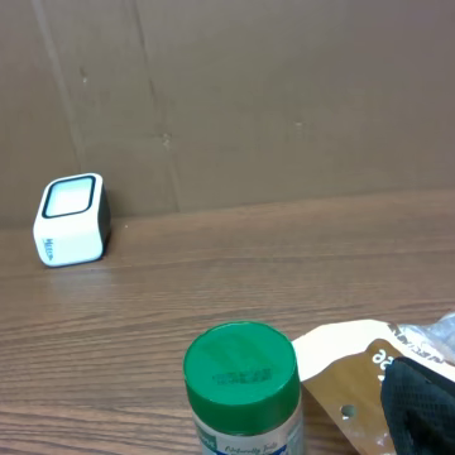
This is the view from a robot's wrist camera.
Along the camera's viewing axis, the green lid at (244, 389) is 21.4 cm out.
To point right at the green lid at (244, 389), I need to shift 2.9 cm to the right and 9.6 cm down.
